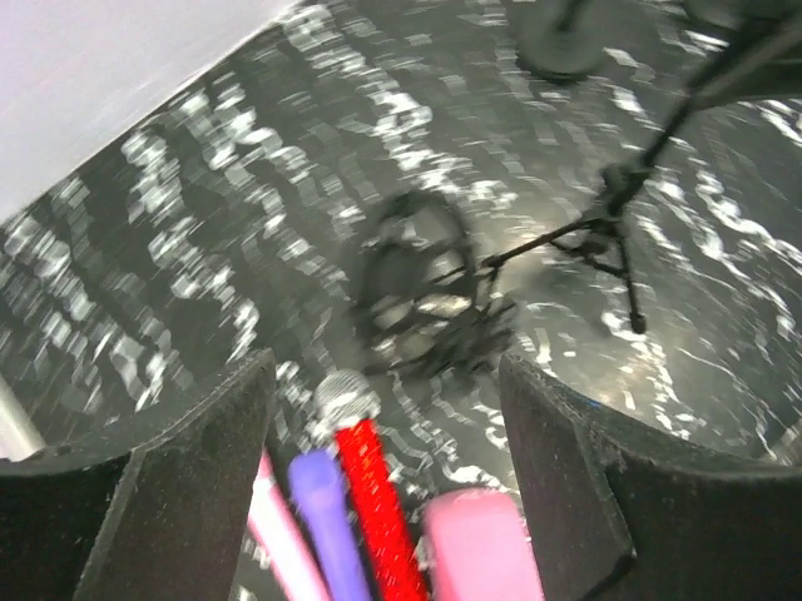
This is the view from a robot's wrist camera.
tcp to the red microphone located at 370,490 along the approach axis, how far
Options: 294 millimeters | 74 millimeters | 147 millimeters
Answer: 74 millimeters
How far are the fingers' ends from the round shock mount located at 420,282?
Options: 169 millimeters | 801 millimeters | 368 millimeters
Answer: 368 millimeters
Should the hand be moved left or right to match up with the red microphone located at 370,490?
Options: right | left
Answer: left
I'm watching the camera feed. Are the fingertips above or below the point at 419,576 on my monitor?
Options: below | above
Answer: above
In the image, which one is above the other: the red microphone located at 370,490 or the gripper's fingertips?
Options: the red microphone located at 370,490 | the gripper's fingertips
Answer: the gripper's fingertips
